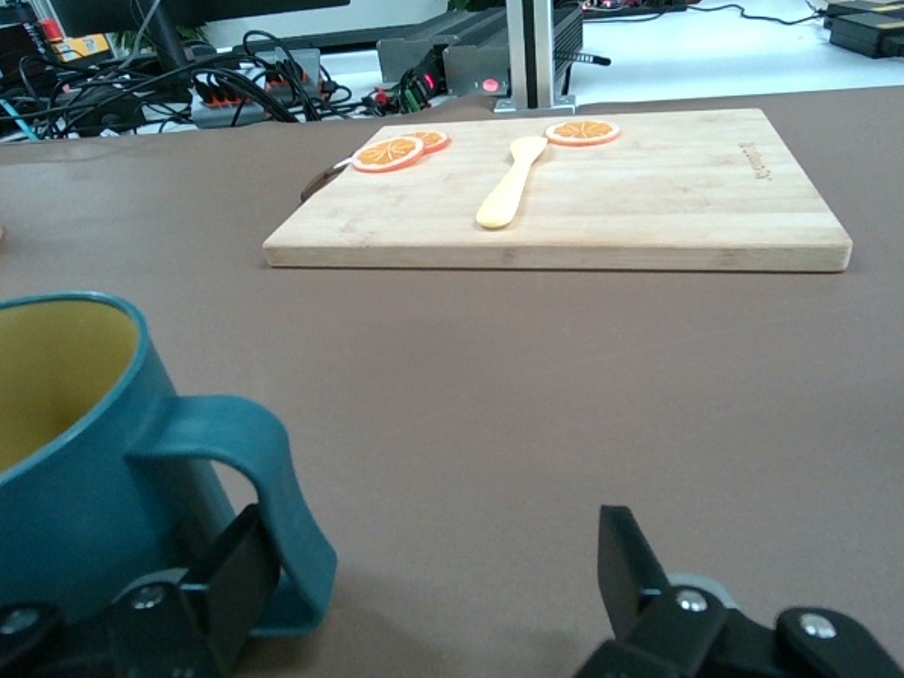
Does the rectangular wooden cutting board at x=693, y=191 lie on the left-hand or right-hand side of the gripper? right
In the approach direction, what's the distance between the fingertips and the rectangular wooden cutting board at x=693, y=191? 20.7 centimeters
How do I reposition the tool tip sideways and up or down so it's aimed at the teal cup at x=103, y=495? left: 6.4 centimeters, up: 3.1 centimeters
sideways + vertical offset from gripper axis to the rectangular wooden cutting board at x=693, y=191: right: 14.4 centimeters, up: 12.3 centimeters
